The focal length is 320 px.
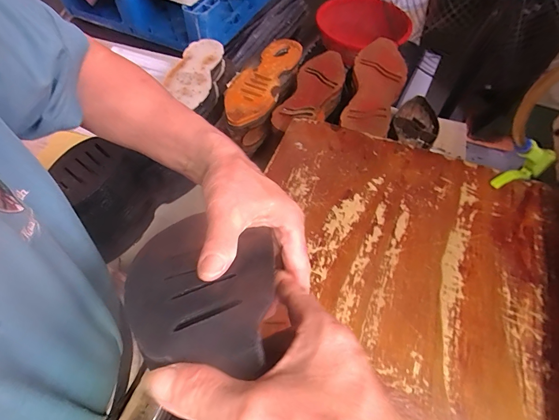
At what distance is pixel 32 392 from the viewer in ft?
0.667

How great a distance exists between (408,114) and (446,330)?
548mm

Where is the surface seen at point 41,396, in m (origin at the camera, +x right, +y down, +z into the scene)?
(-0.156, 0.122, 0.210)

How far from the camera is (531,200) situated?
44.5 centimetres

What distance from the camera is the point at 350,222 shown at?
43.1 cm

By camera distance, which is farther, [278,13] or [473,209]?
[278,13]

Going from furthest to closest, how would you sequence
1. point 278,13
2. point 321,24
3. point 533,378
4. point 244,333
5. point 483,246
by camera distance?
point 278,13, point 321,24, point 483,246, point 533,378, point 244,333

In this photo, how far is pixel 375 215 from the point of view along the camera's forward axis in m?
0.436

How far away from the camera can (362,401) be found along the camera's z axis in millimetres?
144

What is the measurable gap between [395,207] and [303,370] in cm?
33.1

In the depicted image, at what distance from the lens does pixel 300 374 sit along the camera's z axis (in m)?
0.155

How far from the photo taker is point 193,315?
0.618ft

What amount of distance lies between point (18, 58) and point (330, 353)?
307 mm

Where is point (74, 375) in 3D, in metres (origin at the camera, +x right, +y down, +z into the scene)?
(-0.155, 0.126, 0.244)

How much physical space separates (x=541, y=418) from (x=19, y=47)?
570mm

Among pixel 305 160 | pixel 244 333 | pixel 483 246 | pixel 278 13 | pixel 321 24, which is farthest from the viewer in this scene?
pixel 278 13

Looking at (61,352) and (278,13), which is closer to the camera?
(61,352)

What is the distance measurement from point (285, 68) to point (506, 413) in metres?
0.684

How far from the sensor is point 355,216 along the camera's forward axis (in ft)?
1.428

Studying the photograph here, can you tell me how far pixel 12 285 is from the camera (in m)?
0.194

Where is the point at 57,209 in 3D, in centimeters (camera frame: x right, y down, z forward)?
(-18.2, -0.1, 26.3)

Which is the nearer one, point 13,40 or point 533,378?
point 13,40
